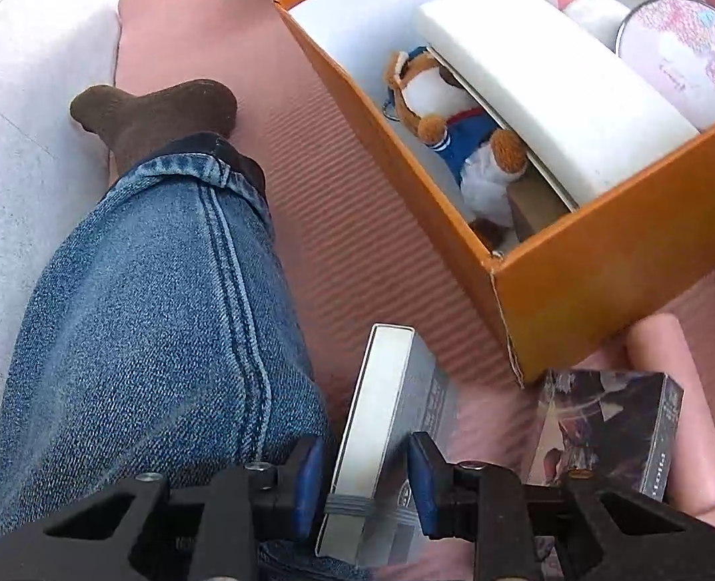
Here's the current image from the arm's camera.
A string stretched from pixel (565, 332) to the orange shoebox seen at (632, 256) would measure 1.5 inches.
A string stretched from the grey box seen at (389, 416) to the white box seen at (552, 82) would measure 5.8 inches.
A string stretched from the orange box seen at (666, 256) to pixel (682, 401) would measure 2.3 inches.
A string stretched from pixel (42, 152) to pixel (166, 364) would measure 13.7 inches.
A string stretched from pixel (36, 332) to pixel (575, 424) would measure 9.4 inches.
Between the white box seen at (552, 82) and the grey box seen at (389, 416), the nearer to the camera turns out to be the grey box.
